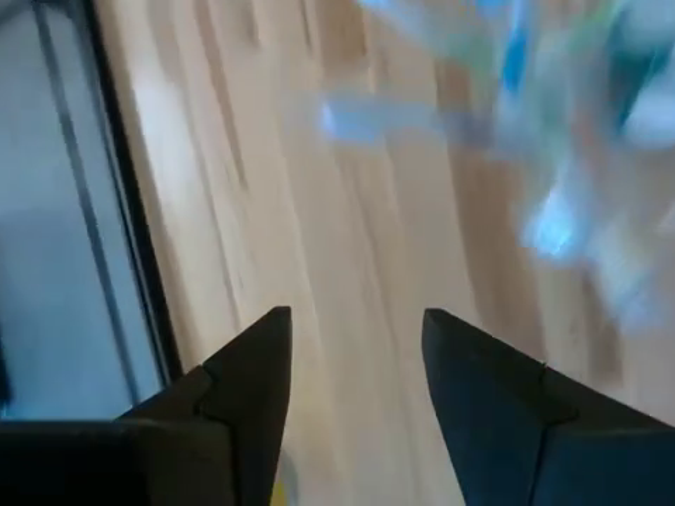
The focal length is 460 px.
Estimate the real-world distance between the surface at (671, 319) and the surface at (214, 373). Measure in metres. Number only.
0.31
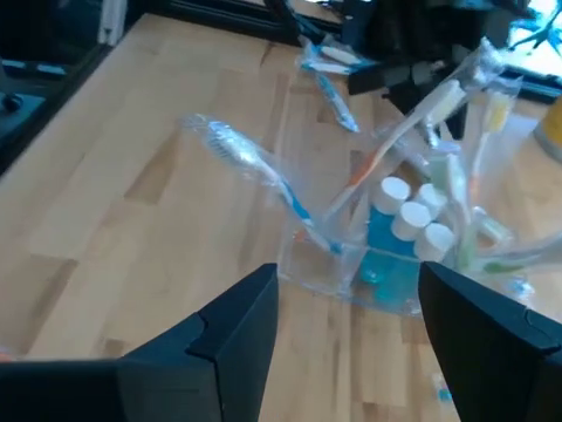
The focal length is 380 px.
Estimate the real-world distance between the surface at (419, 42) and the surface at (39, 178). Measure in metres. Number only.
0.36
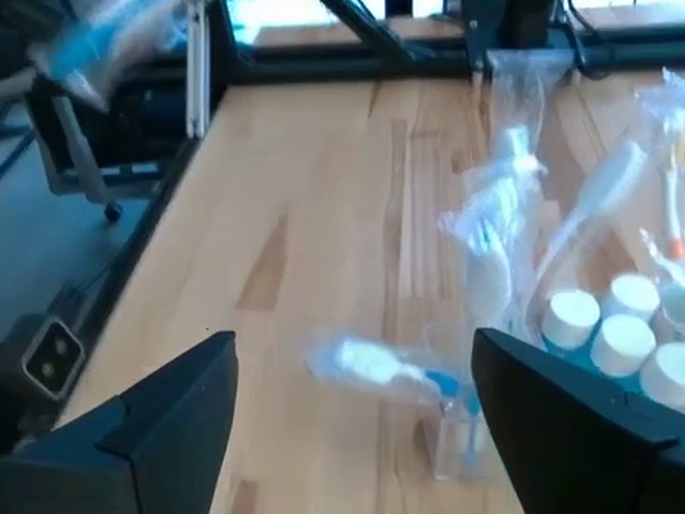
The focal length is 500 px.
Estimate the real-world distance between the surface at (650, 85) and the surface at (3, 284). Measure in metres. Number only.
1.77
